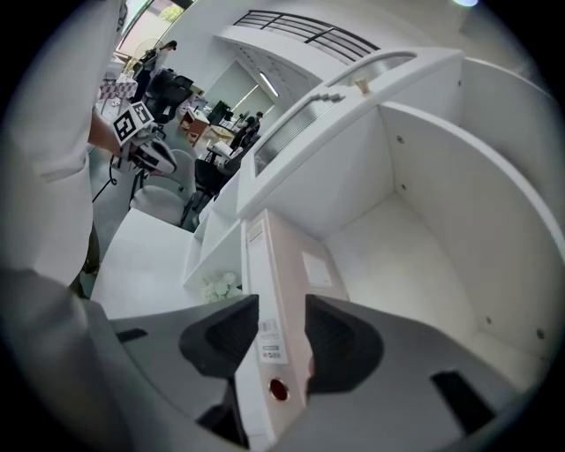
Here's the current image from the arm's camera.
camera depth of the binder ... 5.5 inches
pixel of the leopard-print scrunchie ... Not in frame
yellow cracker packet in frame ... 0
